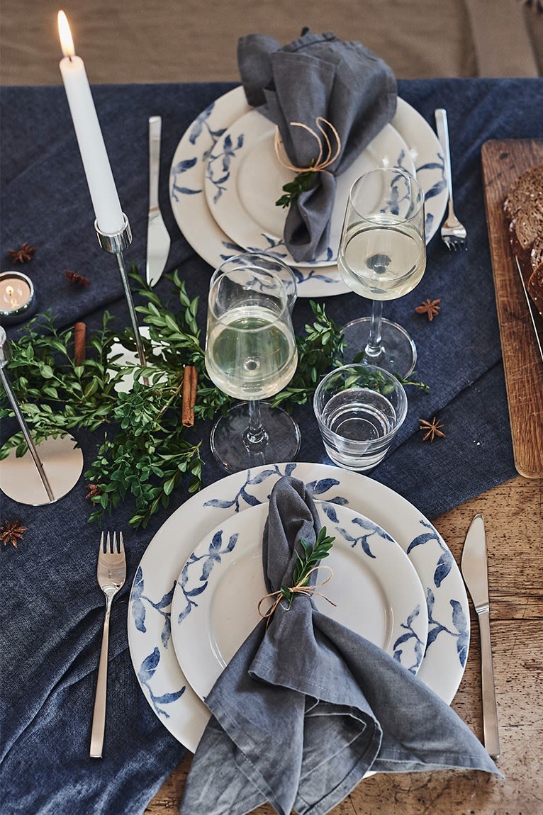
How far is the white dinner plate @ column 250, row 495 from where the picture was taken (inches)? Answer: Roughly 40.5 inches.
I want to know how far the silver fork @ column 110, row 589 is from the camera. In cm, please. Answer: Roughly 100.6 centimetres.
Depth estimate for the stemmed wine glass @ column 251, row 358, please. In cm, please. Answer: Roughly 96.4 centimetres.
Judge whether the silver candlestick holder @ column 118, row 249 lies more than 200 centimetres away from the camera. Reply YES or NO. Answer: NO.
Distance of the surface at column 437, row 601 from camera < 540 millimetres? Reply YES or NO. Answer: NO.
